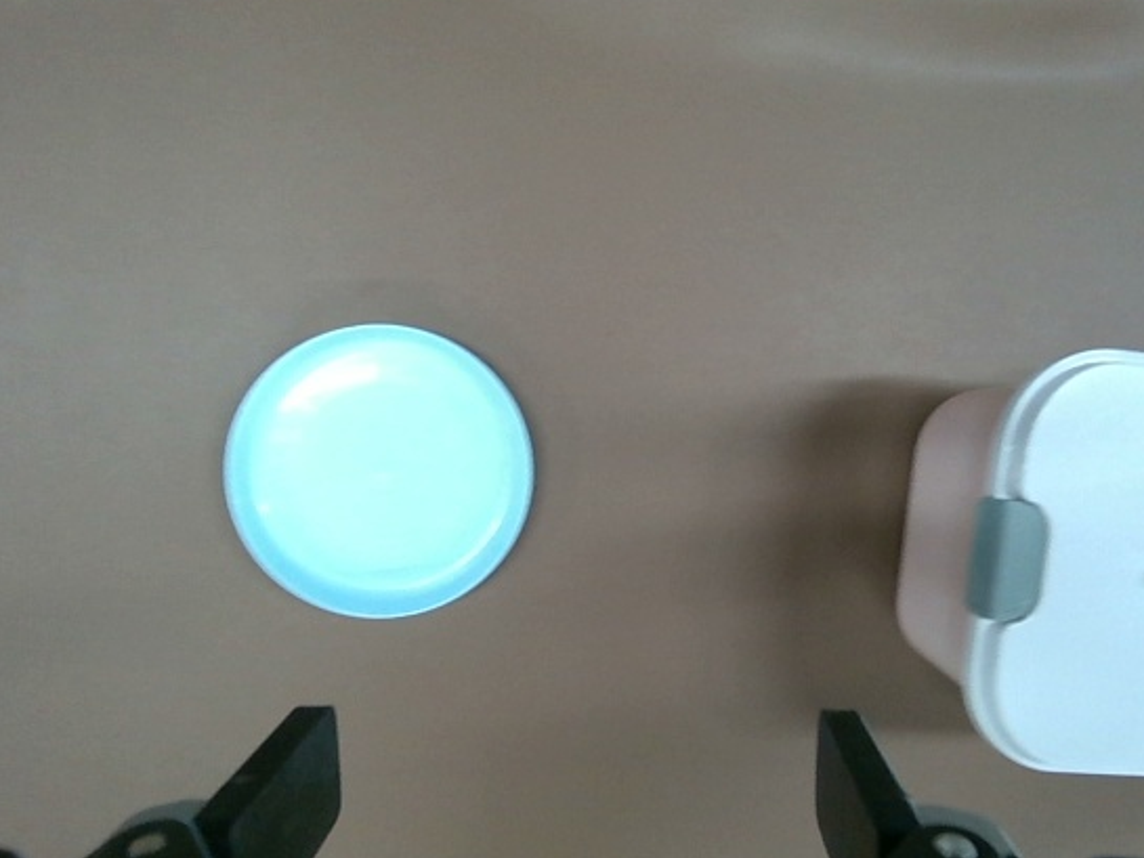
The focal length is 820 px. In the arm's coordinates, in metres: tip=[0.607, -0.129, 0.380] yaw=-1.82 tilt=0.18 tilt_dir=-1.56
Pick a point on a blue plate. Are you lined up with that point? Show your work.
Blue plate: at (376, 449)
Where the gripper would land: (516, 520)
Gap right in the image ≈ -0.087 m
Gap up in the image ≈ 0.048 m
Image right, in the arm's axes = (cos(yaw), sin(yaw)) = (cos(-1.82), sin(-1.82)) = (-0.247, -0.969)
Image up, in the arm's axes = (-sin(yaw), cos(yaw)) = (0.969, -0.247)
Move = gap right * image right + gap up * image up = -0.087 * (-0.247, -0.969) + 0.048 * (0.969, -0.247) = (0.068, 0.072) m
New position = tip + move = (0.607, -0.129) + (0.068, 0.072) = (0.675, -0.057) m
Length of the move = sqrt(0.068^2 + 0.072^2) = 0.099 m
Lined up (within 0.02 m)? 0.099 >= 0.02, so no
